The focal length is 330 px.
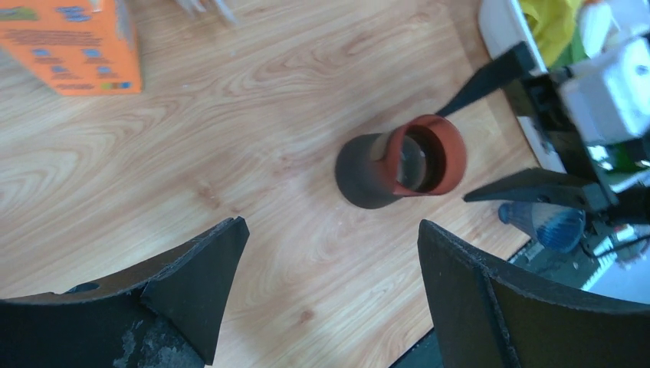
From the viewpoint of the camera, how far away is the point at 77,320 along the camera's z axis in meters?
0.05

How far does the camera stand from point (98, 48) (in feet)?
0.79

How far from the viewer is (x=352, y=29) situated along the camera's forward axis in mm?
418

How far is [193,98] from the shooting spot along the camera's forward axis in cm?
34.7

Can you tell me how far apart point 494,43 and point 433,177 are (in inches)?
10.68

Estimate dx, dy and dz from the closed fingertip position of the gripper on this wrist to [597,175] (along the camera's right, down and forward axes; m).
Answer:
(0.188, -0.025, 0.080)

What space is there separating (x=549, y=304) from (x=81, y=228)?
14.36 inches

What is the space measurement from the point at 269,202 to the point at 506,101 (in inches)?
15.29

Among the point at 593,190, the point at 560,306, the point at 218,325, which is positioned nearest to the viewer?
the point at 560,306

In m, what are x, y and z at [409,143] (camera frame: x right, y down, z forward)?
(0.083, -0.046, 0.349)

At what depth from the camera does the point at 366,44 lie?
423 mm

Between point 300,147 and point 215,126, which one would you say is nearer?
point 215,126

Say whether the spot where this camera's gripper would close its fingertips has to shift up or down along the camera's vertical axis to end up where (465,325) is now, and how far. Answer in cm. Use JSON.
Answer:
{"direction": "down", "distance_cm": 2.3}

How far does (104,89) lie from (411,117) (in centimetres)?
34.4

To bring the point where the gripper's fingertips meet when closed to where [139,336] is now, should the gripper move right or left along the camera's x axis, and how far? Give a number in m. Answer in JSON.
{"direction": "left", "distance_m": 0.040}

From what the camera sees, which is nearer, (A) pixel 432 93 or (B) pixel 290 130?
(B) pixel 290 130

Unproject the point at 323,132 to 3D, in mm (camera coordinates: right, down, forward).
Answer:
(-9, -65, 394)

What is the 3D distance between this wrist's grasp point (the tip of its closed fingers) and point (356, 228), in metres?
0.25

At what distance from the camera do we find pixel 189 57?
1.143 ft

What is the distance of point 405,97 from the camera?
1.436 feet

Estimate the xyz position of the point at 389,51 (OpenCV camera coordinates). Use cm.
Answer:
(7.6, -17.8, 43.4)

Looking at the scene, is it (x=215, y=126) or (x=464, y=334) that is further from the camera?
(x=215, y=126)

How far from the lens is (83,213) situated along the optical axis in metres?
0.30

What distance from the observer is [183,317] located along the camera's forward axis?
0.09m

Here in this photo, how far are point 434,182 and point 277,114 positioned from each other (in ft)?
0.61

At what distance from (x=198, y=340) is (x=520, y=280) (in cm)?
9.4

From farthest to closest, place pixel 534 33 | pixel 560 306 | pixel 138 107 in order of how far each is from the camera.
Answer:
pixel 534 33, pixel 138 107, pixel 560 306
